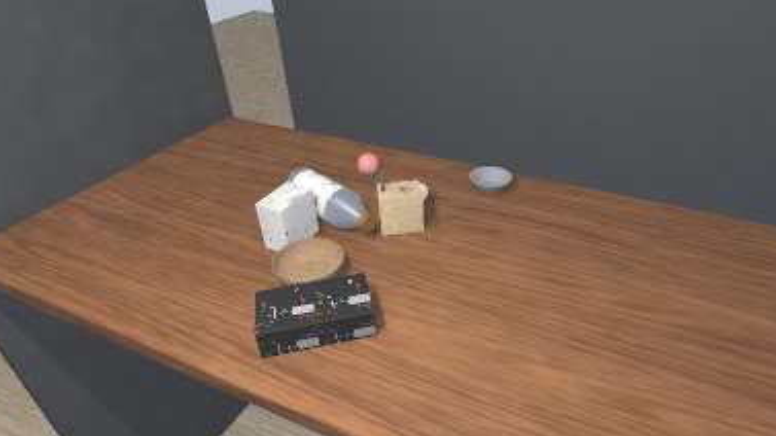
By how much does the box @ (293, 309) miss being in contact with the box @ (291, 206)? 12.8 cm
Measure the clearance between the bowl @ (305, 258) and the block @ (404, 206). 9.3 cm
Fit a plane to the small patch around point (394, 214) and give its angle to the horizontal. 90 deg
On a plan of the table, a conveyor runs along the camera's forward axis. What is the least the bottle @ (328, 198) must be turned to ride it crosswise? 47 deg
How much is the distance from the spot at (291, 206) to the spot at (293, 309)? 20.1 cm
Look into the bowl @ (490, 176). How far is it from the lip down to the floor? 2.2 cm
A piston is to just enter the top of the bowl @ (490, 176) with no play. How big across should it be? 7.2 cm
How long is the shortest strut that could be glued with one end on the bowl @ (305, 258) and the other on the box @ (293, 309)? 1.2 cm
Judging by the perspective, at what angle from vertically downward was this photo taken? 57 deg
